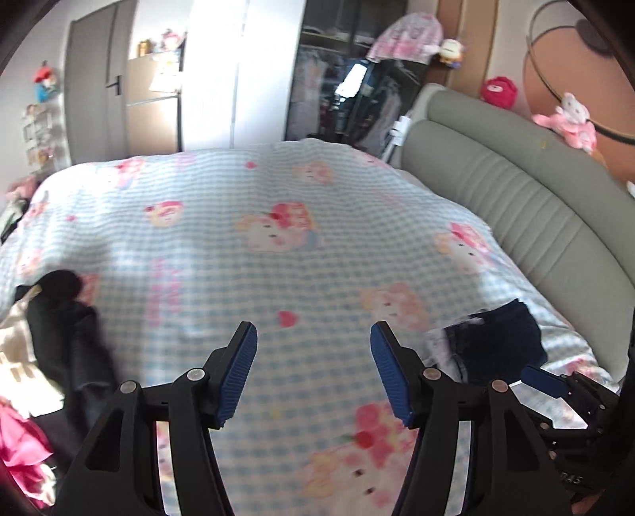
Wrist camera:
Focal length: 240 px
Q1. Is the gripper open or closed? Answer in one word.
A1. Open

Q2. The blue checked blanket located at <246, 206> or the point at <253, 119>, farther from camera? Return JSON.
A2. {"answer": "point at <253, 119>"}

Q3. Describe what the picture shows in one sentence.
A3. Black gripper fingers with blue pads reach over a bed with a checked, cartoon-patterned cover, with clothes lying on it and a padded headboard on the right.

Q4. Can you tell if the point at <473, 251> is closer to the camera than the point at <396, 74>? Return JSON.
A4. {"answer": true}

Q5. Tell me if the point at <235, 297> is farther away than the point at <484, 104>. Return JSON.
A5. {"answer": false}

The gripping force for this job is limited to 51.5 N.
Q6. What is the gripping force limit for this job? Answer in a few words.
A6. 51.5 N

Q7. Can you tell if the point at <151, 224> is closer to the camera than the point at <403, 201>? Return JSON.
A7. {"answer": true}

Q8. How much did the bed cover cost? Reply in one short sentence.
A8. I can't tell its price from the photo.

